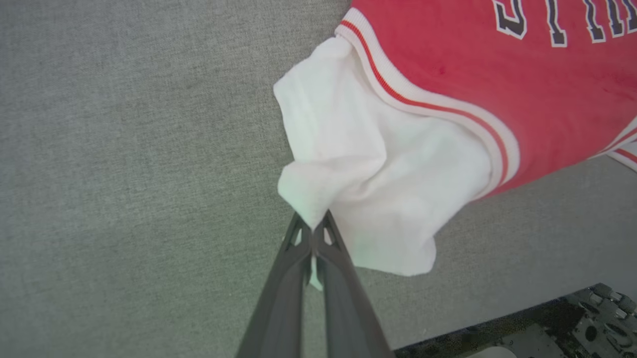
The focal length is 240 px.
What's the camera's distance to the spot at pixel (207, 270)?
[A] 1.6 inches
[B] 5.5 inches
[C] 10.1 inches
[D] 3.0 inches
[B] 5.5 inches
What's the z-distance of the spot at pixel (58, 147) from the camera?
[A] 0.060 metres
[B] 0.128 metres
[B] 0.128 metres
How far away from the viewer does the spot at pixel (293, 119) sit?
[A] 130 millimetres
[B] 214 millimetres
[A] 130 millimetres
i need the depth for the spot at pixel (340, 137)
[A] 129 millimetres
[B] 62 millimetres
[A] 129 millimetres
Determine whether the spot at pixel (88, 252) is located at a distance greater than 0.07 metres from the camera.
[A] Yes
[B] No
[A] Yes
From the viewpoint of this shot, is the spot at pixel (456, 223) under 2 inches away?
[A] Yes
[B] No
[B] No
